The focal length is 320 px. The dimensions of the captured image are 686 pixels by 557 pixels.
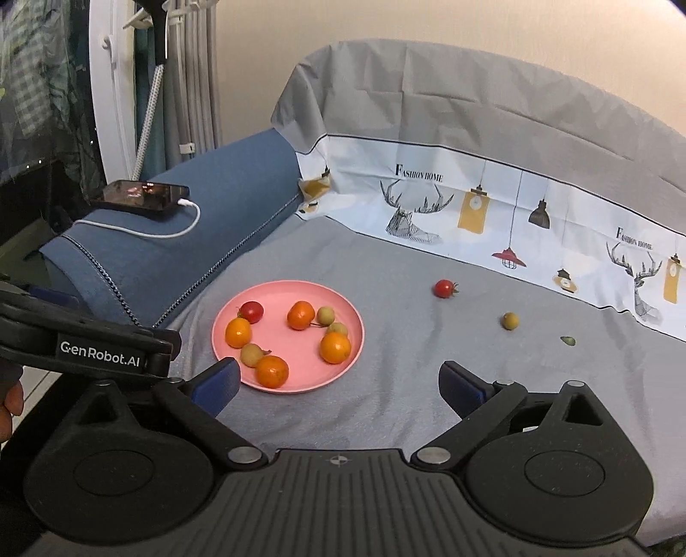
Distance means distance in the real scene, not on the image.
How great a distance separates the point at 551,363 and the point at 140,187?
682 mm

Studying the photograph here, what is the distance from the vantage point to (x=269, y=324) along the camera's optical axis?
439 millimetres

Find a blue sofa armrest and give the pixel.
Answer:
[193,232]

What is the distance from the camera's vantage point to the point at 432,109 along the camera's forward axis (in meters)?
0.639

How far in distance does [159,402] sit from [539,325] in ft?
1.817

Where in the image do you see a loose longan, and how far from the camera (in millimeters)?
(509, 321), 458 millimeters

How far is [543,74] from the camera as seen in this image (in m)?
0.525

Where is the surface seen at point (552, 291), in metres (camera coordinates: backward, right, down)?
(-0.538, 0.418, 0.009)

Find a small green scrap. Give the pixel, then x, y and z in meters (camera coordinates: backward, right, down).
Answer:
[568, 341], at (-0.439, 0.386, 0.092)

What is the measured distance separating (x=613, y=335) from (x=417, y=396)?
42.8 centimetres

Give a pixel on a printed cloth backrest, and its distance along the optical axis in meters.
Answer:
(493, 206), 0.684 meters

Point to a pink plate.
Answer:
(279, 296)

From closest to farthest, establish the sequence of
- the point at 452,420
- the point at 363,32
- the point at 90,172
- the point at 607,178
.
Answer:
the point at 452,420 < the point at 607,178 < the point at 363,32 < the point at 90,172

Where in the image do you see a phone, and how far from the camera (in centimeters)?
[139,195], 38.6 centimeters

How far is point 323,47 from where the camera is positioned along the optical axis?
2.132ft

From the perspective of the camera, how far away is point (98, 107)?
73.9 cm

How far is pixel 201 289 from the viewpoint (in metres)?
0.465

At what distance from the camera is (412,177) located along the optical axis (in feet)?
2.371

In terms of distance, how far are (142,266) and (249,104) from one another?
0.879m

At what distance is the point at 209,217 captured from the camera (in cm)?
45.7

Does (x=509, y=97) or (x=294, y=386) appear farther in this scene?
(x=509, y=97)

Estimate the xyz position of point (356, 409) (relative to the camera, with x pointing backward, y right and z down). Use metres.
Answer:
(-0.348, 0.017, 0.140)
